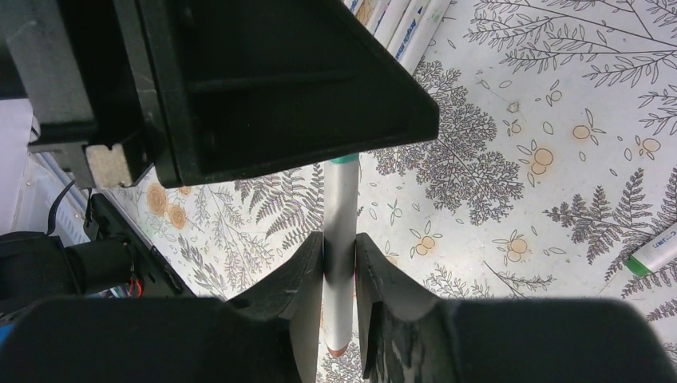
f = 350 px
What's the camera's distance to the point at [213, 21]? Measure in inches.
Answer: 3.3
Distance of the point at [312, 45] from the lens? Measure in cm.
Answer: 9.5
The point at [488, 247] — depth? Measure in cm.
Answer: 23.8
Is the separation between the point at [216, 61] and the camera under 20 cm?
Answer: yes
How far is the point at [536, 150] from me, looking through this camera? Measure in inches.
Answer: 8.6
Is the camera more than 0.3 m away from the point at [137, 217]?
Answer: yes
